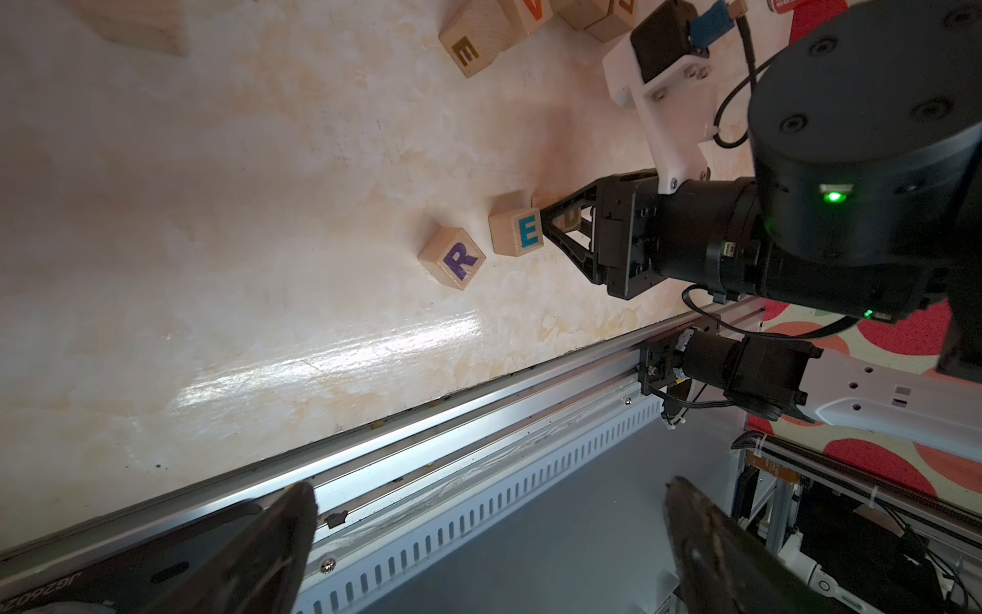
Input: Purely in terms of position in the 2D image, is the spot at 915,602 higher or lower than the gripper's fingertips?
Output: Lower.
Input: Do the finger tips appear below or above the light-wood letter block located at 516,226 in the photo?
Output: Below.
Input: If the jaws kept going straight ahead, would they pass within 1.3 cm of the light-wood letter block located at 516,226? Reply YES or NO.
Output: NO.
